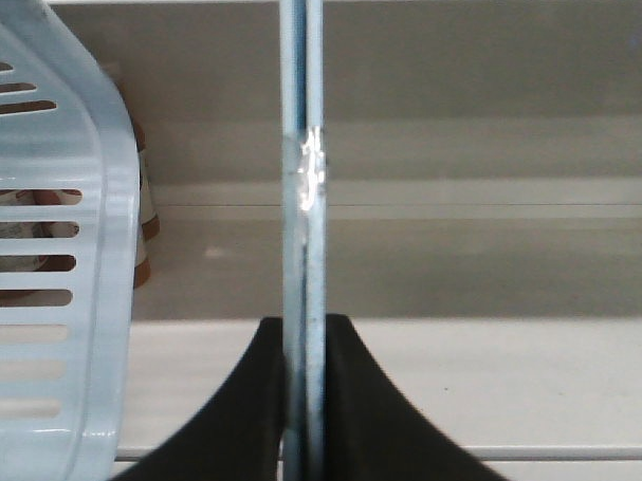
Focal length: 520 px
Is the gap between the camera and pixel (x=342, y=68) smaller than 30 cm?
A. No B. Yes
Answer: A. No
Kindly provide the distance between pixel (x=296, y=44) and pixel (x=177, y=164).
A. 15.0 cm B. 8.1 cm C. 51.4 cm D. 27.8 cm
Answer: C. 51.4 cm
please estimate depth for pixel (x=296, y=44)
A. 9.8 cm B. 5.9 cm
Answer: A. 9.8 cm
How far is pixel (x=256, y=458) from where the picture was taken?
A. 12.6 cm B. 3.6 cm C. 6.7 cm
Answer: C. 6.7 cm
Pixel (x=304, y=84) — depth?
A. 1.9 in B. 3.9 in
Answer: B. 3.9 in
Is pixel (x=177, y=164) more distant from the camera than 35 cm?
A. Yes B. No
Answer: A. Yes
